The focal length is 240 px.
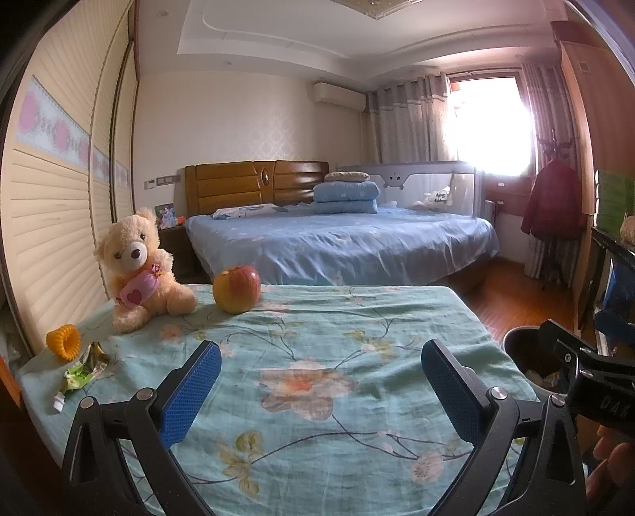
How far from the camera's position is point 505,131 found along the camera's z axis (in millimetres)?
1692

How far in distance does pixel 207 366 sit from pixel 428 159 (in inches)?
118.35

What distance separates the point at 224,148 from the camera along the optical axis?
2194mm

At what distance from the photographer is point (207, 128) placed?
6.647 feet

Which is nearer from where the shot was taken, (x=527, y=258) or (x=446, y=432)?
(x=446, y=432)

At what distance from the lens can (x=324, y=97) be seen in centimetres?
250.7

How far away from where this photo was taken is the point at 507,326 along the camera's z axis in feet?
3.542

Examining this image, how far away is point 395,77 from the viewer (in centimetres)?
228.0

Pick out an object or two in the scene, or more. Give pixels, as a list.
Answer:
- ribbed orange ring [64, 341]

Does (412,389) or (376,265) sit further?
(376,265)

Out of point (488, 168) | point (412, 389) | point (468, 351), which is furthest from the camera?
point (488, 168)

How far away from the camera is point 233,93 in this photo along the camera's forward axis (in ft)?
6.724

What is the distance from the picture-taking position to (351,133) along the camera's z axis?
3.034 metres

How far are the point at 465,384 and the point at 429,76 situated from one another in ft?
10.731

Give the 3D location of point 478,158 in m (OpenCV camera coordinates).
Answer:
(1.739, -1.251, 2.076)

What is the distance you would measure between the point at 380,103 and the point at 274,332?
11.502 ft

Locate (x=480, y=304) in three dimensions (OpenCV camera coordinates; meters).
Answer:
(1.037, 0.208, 1.339)

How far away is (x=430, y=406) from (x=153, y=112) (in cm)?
288.4
